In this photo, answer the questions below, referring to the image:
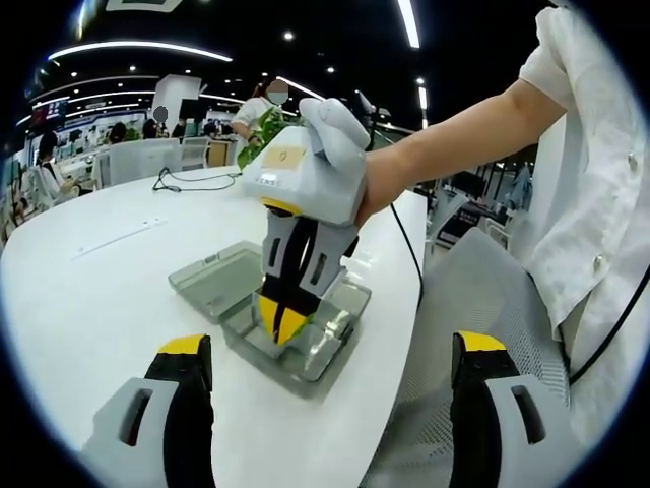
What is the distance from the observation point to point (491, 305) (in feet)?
0.693

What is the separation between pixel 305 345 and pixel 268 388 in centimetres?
7.3

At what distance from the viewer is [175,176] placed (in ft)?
2.613

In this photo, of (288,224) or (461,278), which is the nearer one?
(288,224)

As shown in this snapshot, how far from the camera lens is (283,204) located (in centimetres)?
11.8

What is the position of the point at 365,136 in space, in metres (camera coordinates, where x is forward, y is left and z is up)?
(0.107, -0.020, 0.059)

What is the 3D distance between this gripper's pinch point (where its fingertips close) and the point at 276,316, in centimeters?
8.4

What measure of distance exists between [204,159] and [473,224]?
3.803m

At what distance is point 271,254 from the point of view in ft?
0.607

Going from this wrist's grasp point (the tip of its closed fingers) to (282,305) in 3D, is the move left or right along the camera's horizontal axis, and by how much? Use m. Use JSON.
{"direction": "left", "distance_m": 0.045}

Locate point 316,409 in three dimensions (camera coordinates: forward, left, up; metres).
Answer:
(0.160, 0.013, -0.159)

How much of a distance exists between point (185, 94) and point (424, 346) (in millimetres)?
5981

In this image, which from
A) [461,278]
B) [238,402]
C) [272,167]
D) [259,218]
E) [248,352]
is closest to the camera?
[272,167]

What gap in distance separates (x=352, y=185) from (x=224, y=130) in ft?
18.036

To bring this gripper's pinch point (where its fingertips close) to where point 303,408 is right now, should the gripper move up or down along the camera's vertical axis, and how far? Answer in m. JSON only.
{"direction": "down", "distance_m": 0.099}

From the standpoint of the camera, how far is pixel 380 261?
462mm

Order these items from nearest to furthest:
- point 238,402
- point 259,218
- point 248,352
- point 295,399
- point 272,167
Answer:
point 272,167 → point 238,402 → point 295,399 → point 248,352 → point 259,218

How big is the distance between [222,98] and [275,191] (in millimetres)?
5985

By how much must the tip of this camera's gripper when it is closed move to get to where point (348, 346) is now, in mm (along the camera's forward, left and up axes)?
(127, -20, -69)

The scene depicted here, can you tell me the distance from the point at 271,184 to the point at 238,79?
232.85 inches

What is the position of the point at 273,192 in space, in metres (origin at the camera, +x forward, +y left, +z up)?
(0.114, 0.031, 0.028)

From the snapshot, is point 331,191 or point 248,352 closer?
point 331,191

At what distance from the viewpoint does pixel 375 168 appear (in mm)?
173

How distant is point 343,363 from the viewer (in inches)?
8.58

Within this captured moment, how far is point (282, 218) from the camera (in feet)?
0.595

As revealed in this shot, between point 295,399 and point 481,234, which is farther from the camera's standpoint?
point 481,234

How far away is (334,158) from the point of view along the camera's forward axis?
0.104 m
